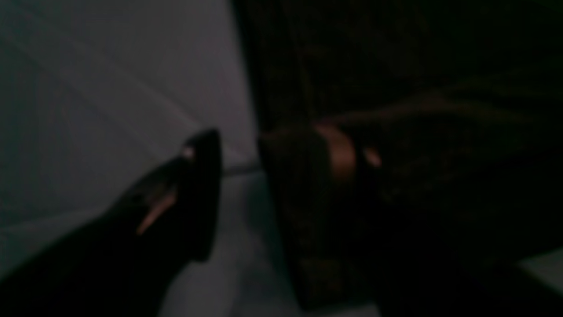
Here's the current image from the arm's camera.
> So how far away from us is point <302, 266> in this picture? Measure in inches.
6.1 in
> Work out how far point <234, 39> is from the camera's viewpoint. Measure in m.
0.182 m
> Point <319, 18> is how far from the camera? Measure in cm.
19.0 cm
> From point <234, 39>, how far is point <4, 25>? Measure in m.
0.126 m
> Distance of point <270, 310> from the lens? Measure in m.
0.153 m
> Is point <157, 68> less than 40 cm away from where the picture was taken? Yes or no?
yes
